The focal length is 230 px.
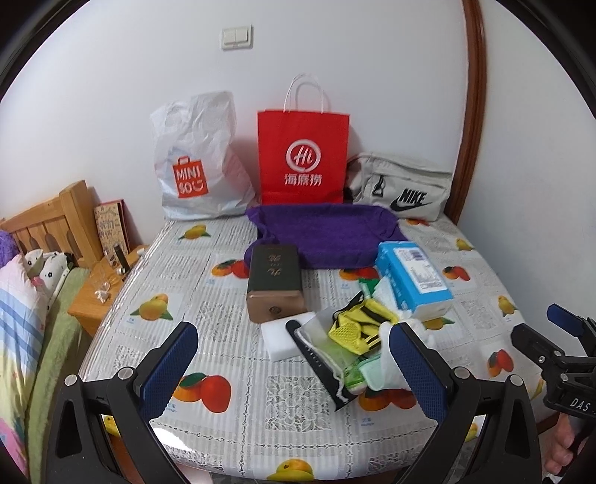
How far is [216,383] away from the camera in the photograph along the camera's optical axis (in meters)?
0.258

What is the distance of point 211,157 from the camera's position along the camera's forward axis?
45.4 centimetres

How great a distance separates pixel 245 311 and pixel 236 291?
47 millimetres

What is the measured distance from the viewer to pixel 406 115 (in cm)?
56.8

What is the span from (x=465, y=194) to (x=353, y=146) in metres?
0.492

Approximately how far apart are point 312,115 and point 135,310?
0.568 meters

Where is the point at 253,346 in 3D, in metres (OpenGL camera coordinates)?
(-0.058, -0.125, -0.306)

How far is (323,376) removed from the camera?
24.8cm

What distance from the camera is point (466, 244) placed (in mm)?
545

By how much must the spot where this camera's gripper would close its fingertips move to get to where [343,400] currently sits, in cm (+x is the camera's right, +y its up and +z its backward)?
(5.7, -13.1, -9.5)

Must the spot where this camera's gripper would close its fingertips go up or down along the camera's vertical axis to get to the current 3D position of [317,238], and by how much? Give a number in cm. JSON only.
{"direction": "up", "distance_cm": 8.1}

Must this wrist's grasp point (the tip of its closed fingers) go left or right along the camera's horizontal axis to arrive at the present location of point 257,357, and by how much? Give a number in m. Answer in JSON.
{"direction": "left", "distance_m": 0.050}

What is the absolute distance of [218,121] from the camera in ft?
1.383

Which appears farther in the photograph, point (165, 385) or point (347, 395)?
point (347, 395)

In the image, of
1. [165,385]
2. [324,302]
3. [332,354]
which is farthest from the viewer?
[324,302]

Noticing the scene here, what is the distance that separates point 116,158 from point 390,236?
93.1 centimetres

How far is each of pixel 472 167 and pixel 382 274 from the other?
643mm

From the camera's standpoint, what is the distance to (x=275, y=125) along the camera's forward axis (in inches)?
19.32

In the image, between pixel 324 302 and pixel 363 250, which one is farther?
pixel 363 250

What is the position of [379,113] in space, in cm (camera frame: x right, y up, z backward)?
(26.4, 45.2, -57.1)

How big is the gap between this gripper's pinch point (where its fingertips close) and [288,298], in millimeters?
181

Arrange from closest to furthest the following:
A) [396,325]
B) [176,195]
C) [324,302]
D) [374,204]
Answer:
[396,325], [324,302], [176,195], [374,204]

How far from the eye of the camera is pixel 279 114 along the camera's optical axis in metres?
0.473

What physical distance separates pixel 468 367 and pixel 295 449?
0.951 feet

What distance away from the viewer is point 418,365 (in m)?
0.076

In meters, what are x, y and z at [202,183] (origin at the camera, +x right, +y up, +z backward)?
(-0.214, 0.177, -0.487)
